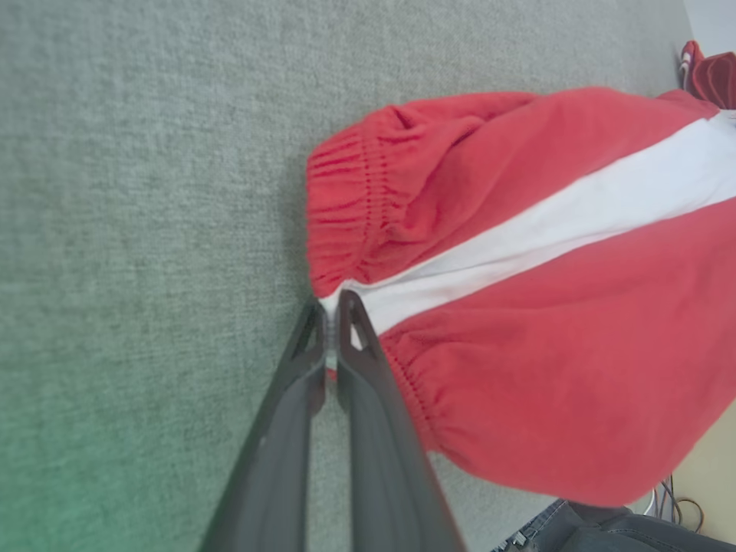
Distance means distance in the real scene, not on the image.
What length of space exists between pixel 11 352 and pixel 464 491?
0.161 m

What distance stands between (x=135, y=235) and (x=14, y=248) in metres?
0.022

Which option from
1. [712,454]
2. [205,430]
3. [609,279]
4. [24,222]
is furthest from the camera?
[712,454]

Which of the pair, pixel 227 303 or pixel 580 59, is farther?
pixel 580 59

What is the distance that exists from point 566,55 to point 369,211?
0.565ft

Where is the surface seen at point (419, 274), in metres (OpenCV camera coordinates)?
(0.016, -0.001, 0.120)

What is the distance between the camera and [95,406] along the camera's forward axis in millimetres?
71

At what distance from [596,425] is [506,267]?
68 mm

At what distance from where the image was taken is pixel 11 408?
0.202 ft

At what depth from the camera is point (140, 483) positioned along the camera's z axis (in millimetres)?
76

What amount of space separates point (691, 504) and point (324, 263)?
187.0cm

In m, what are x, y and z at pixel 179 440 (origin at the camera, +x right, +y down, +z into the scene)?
(-0.044, 0.039, 0.081)

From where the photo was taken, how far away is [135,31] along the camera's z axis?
7.6 cm

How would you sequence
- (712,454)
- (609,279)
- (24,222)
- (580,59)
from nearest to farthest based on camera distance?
(24,222), (609,279), (580,59), (712,454)

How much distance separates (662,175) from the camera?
17.2 centimetres

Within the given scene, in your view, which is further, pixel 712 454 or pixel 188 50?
pixel 712 454

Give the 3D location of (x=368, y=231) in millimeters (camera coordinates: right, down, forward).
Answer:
(0, -12, 101)

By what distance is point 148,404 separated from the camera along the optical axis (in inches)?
3.03

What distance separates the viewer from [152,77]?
0.256 ft

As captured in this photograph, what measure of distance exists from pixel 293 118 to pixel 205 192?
0.033m

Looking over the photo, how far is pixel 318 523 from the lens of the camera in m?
0.101

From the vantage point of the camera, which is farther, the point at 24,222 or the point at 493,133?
the point at 493,133

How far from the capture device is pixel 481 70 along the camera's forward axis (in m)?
0.153
